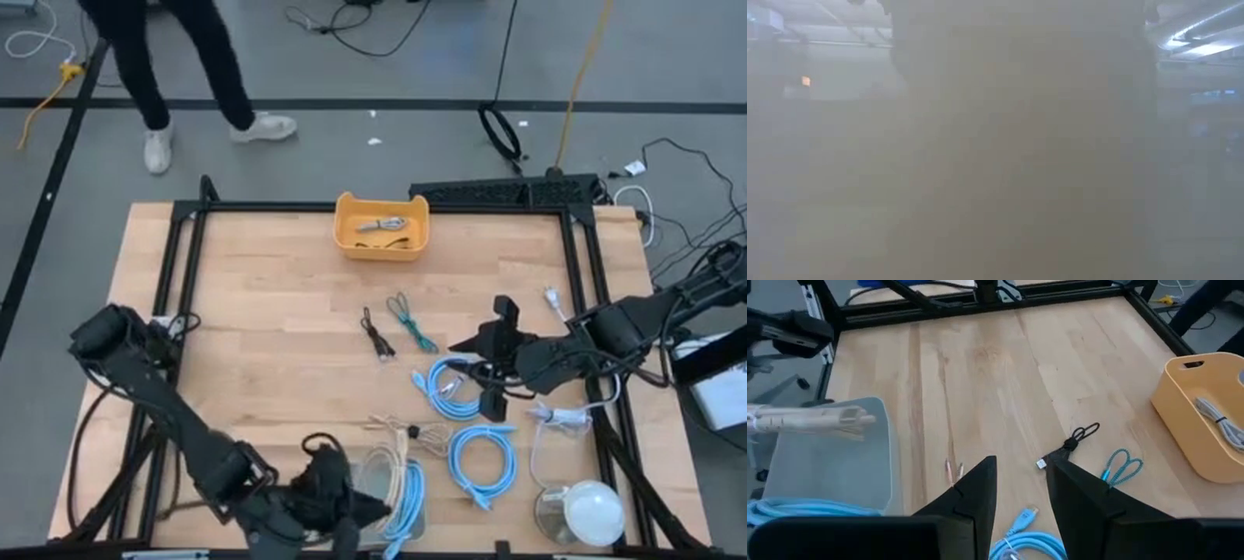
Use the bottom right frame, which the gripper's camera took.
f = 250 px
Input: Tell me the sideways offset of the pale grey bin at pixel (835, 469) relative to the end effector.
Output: Left by 26.5 cm.
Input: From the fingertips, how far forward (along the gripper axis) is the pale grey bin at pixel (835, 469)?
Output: Approx. 24.4 cm.
